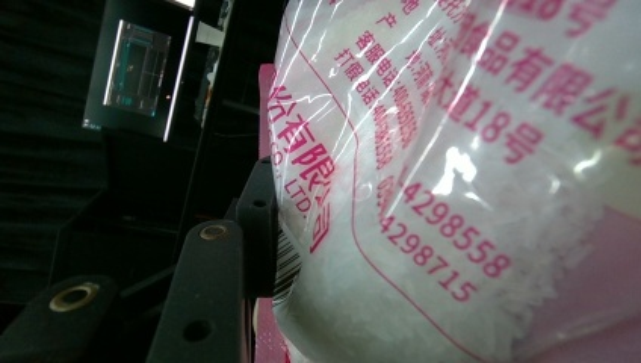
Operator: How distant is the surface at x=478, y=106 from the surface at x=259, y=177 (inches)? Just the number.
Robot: 2.9
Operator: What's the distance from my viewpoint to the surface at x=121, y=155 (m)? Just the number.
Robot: 1.445
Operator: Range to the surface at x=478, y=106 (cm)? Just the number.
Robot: 6.5
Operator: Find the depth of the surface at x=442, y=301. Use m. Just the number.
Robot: 0.066
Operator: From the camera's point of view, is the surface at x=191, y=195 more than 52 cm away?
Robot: yes
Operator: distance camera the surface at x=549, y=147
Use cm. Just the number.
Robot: 5.9
